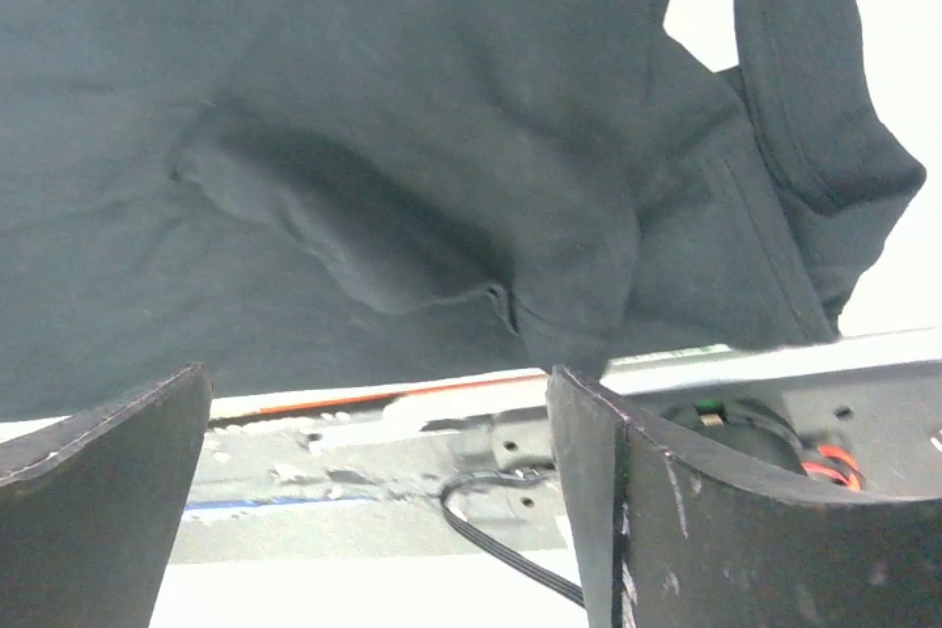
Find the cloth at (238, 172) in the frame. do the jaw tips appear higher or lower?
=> lower
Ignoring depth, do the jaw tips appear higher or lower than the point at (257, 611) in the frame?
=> higher
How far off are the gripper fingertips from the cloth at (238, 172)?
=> 133 millimeters
